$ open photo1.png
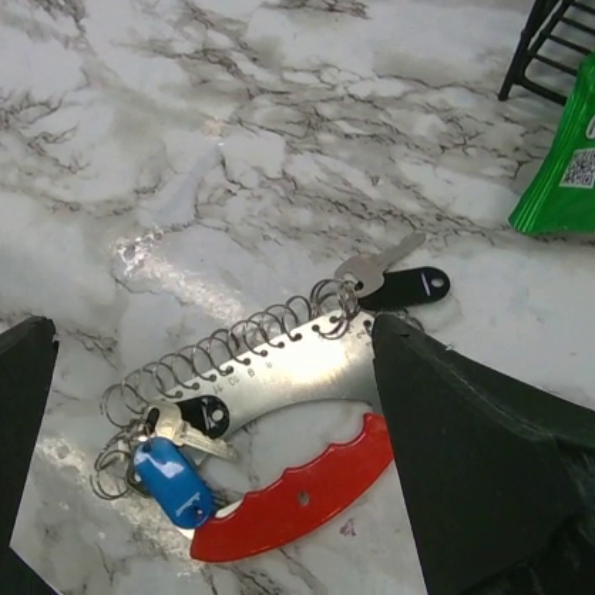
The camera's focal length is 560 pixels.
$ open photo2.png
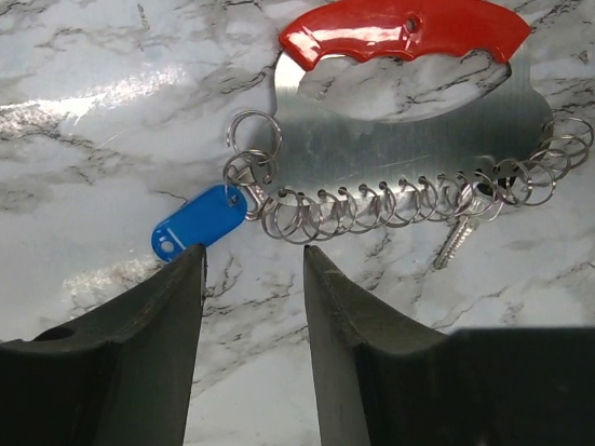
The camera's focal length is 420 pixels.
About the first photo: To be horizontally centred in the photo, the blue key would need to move right.
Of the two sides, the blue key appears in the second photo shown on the left.
